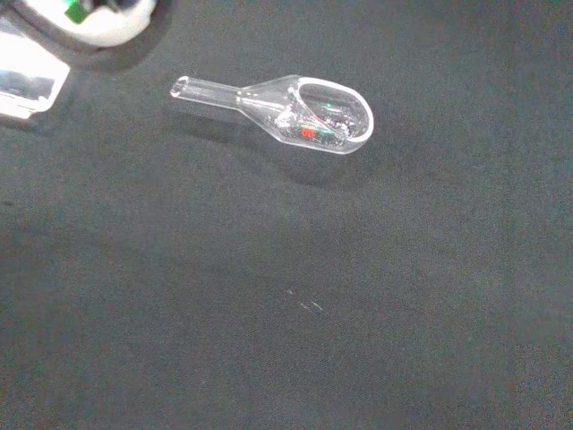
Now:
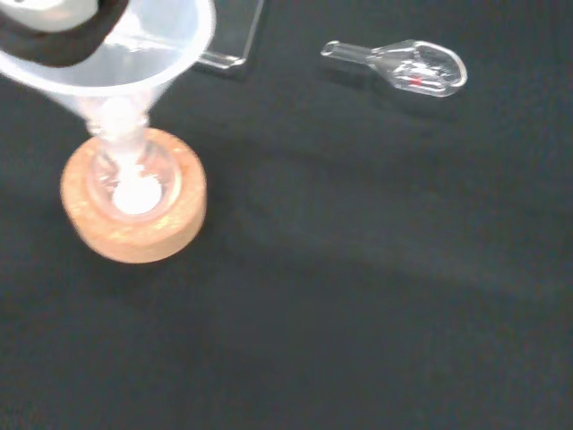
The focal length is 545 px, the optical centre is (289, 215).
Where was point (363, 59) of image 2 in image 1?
[227, 102]
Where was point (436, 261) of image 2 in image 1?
[316, 415]
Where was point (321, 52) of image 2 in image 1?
[171, 92]
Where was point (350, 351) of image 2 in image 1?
out of view
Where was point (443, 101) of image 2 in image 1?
[348, 160]
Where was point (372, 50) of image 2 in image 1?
[240, 90]
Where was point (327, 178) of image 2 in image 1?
[158, 283]
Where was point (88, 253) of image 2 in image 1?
out of view
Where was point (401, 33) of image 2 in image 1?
[294, 64]
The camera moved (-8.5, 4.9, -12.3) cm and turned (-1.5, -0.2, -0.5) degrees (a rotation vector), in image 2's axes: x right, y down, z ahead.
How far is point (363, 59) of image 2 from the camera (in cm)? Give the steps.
In image 1: (227, 102)
Lens distortion: small
With the camera's turn undone = (227, 102) rotated by (1.5, 0.2, 0.5) degrees = (230, 87)
Shift in x = 230 - 363 = -133 px
Pixels from centre = 230 - 289 = -59 px
Depth = (focal length * move right - pixels from centre * move ahead) / shift = (545 * (-8.5) - (-59) * (-12.3)) / (-133) = (-4632.5 - 725.7) / (-133) = -5358.2 / (-133) = 40.3 cm
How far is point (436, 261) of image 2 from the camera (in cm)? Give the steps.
In image 1: (316, 415)
Lens distortion: small
With the camera's turn undone = (316, 415) rotated by (1.5, 0.2, 0.5) degrees = (316, 399)
Shift in y = 399 - 261 = 138 px
Pixels from centre = 399 - 215 = 184 px
Depth = (focal length * move down - pixels from centre * move ahead) / shift = (545 * 4.9 - 184 * (-12.3)) / 138 = (2670.5 - (-2263.2)) / 138 = 4933.7 / 138 = 35.8 cm
